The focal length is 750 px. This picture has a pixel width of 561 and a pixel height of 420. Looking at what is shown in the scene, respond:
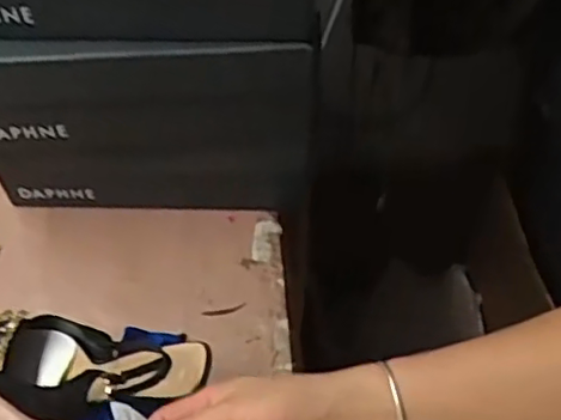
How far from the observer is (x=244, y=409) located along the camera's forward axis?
0.433m

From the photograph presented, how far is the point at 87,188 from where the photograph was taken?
0.710 meters

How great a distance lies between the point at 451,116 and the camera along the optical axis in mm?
1074

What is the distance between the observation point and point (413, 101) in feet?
3.458

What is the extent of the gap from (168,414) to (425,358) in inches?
6.53

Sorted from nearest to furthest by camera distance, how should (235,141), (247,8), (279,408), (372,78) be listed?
(279,408) < (247,8) < (235,141) < (372,78)

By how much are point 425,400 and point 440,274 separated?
878mm

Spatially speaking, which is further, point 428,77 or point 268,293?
point 428,77

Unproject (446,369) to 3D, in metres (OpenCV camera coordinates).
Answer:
(0.100, 0.096, 0.439)

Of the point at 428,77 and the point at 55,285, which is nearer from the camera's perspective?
the point at 55,285

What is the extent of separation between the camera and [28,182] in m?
0.709

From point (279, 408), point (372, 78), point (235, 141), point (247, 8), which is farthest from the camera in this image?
point (372, 78)

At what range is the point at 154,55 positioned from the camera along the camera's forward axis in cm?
58.0

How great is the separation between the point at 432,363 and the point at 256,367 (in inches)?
8.33

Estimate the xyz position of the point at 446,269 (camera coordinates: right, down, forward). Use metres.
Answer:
(0.292, 0.107, 1.300)

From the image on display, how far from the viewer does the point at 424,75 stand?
3.359 ft

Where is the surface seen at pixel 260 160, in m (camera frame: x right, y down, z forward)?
(-0.017, -0.041, 0.672)

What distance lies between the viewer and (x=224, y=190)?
0.702 metres

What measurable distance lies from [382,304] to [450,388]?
86.0 cm

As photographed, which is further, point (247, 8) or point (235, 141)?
point (235, 141)

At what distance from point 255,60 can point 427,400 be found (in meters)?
0.292

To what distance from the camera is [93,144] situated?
651 millimetres

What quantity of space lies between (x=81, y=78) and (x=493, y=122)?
0.659 metres
